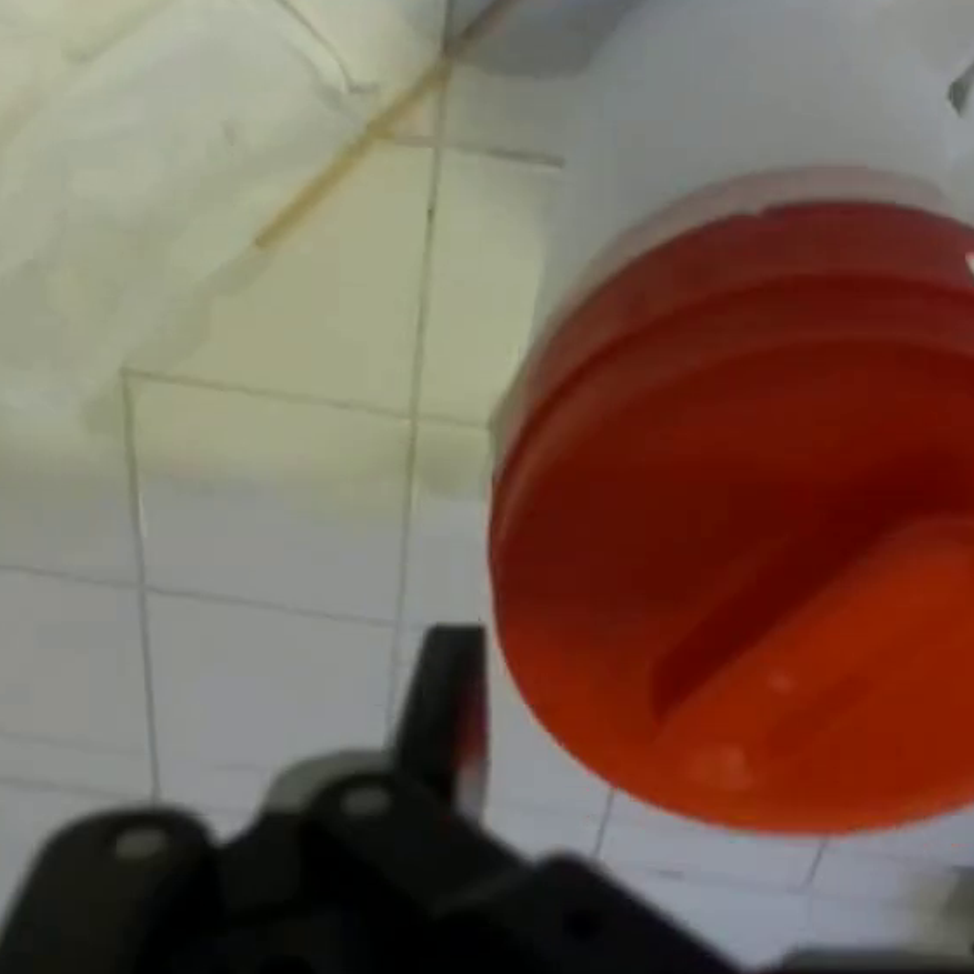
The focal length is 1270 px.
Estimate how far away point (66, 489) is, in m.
0.538
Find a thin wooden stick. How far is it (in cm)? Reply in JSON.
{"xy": [338, 173], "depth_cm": 44.1}
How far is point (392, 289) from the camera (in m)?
0.469
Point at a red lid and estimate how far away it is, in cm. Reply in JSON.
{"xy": [825, 520], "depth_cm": 21.2}
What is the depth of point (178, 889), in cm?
10.2
